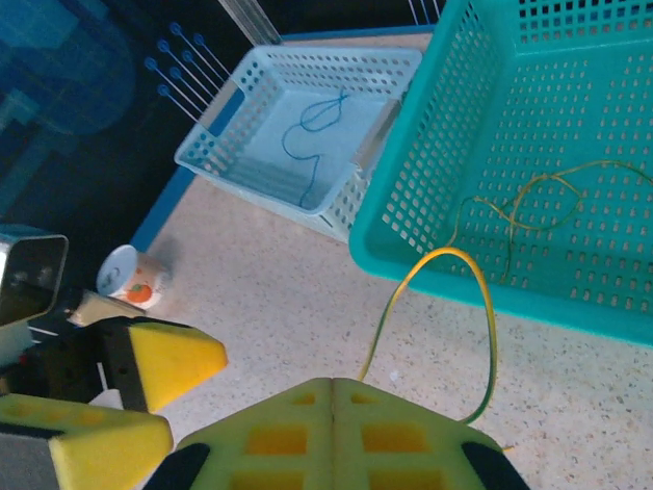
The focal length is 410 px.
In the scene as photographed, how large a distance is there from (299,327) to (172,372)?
0.648 feet

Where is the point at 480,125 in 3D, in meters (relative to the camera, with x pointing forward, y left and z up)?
(0.421, -0.160, 0.124)

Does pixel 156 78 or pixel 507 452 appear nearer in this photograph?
pixel 507 452

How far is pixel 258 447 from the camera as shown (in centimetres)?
7.0

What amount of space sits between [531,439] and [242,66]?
564mm

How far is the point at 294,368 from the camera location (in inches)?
16.31

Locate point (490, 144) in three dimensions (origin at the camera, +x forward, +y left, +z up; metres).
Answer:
(0.412, -0.167, 0.103)

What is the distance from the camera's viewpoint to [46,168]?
580 mm

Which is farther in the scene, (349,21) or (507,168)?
(349,21)

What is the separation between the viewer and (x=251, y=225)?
54.7cm

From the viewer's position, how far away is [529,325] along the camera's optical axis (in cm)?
32.6

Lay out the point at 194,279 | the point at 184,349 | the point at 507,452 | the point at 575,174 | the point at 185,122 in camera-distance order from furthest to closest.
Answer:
1. the point at 185,122
2. the point at 194,279
3. the point at 575,174
4. the point at 507,452
5. the point at 184,349

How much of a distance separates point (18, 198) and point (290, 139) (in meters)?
0.390

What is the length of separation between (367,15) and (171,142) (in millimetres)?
385

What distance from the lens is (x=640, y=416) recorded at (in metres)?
0.268

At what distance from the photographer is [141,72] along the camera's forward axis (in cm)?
64.2

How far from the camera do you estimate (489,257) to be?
0.363 m

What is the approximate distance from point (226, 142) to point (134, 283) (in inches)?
9.35

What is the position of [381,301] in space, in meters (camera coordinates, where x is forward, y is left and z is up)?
(0.401, -0.054, -0.055)

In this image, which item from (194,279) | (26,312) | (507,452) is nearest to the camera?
(26,312)

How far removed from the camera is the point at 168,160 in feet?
2.338

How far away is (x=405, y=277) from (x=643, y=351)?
178 millimetres

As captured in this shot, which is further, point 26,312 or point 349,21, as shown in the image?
point 349,21
